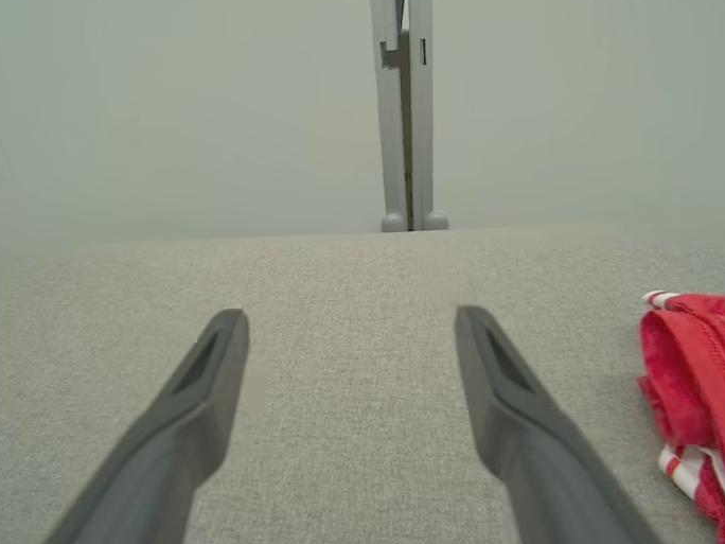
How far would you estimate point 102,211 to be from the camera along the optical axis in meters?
0.935

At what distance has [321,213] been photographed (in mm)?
899

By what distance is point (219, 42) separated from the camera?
0.786 meters

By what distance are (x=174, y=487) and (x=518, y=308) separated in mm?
316

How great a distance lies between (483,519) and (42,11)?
93.6 cm

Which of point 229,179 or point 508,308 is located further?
point 229,179

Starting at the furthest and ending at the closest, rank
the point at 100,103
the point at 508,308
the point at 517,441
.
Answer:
the point at 100,103
the point at 508,308
the point at 517,441

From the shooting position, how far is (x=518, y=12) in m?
0.726

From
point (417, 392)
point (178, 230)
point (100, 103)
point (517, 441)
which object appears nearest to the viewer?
point (517, 441)

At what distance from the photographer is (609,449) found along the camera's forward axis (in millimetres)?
251

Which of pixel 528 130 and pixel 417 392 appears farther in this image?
pixel 528 130

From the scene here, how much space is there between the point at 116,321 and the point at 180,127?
1.821ft

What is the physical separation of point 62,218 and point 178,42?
408 mm

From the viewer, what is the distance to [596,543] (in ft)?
0.209

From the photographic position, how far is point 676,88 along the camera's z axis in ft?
2.426

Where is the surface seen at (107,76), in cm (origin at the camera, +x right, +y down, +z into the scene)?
(-40.9, -31.4, 82.3)

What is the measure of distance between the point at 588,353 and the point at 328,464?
16.6 centimetres

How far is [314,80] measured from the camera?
31.47 inches

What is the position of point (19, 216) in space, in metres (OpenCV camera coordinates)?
(-0.649, -0.105, 0.955)

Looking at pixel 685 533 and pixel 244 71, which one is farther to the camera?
pixel 244 71

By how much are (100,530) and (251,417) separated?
23.1cm

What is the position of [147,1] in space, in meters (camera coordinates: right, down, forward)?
(-0.320, -0.405, 0.768)

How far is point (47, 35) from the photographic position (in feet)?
2.624
